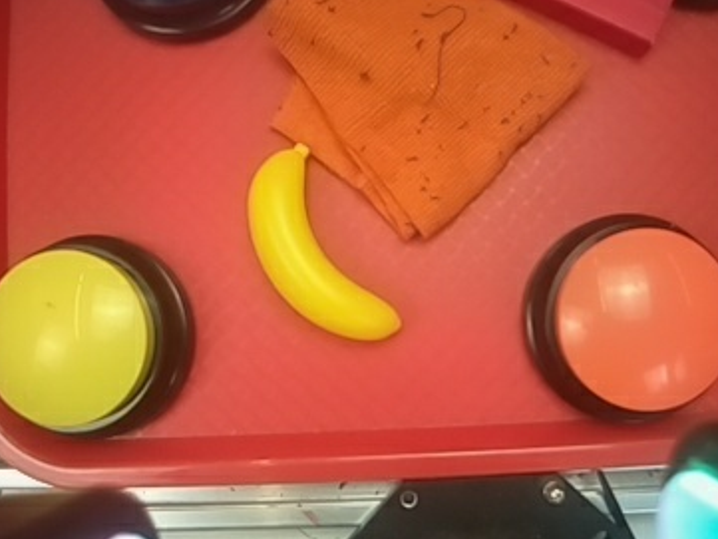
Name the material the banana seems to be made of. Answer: Smooth, shiny plastic
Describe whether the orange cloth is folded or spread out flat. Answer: Folded, with layers overlapping
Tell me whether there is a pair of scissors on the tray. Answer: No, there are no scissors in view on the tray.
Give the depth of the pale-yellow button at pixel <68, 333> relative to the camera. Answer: Relative to the camera, the pale-yellow button at pixel <68, 333> sits at a depth of 255 millimeters.
